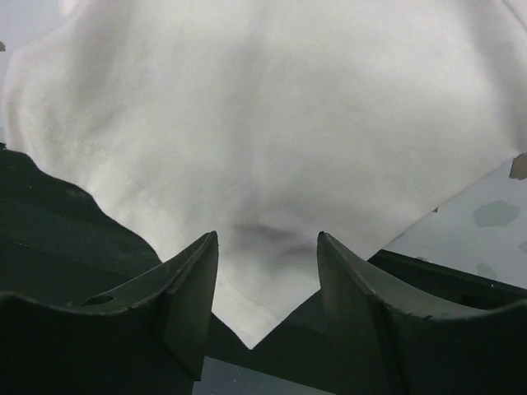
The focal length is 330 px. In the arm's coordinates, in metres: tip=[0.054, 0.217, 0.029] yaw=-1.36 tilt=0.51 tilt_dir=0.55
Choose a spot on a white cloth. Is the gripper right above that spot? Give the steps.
White cloth: at (268, 123)
Going straight down, the gripper lands at: (274, 221)
Offset right in the image ≈ -0.004 m
Offset up in the image ≈ 0.050 m
Image right, in the arm's axes = (cos(yaw), sin(yaw)) = (cos(-1.36), sin(-1.36)) = (0.209, -0.978)
Image up, in the arm's axes = (-sin(yaw), cos(yaw)) = (0.978, 0.209)
Move = offset right × image right + offset up × image up = -0.004 × (0.209, -0.978) + 0.050 × (0.978, 0.209) = (0.048, 0.014) m
New position = tip + move = (0.054, 0.217) + (0.048, 0.014) = (0.102, 0.231) m
Distance to move = √(0.048² + 0.014²) = 0.050 m
Lined up (within 0.02 m)? 0.050 ≥ 0.02, so no
